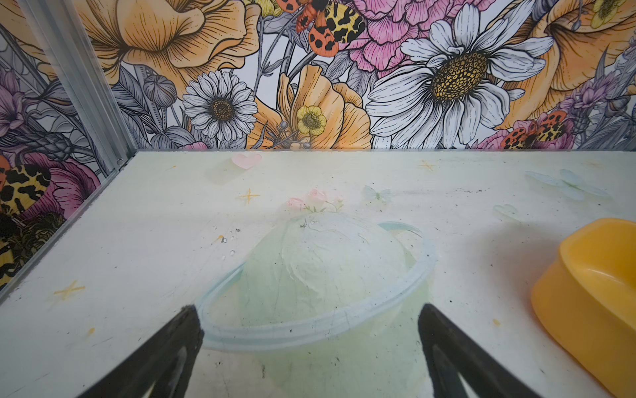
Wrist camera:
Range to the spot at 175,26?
Roughly 34.2 cm.
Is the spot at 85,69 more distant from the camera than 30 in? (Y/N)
N.
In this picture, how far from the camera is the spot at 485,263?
Roughly 26.4 cm.
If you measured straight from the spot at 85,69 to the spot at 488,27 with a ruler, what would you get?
Roughly 66.0 cm.
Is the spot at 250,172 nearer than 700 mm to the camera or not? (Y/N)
Y.
